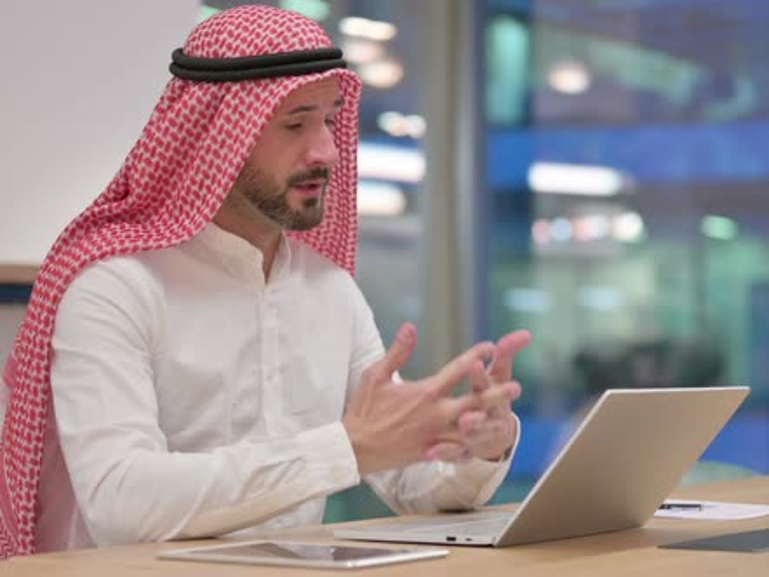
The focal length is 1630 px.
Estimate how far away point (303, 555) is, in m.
1.789
